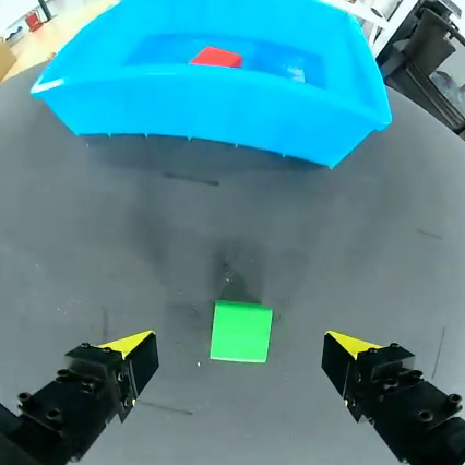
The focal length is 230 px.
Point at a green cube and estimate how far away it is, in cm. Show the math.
Position in the image: (242, 331)
Edge pixels: (212, 330), (270, 335)
Size in the image = √((270 − 212)² + (335 − 330)²) = 58 px
Real size ≈ 2.8 cm
Depth = focal length × real size ÷ size in the image = 230 × 2.8 ÷ 58 = 11.1 cm
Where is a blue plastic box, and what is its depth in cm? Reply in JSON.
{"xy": [219, 114], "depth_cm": 11.6}
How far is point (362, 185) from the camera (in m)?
0.156
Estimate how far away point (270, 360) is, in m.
0.135
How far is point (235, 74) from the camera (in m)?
0.081
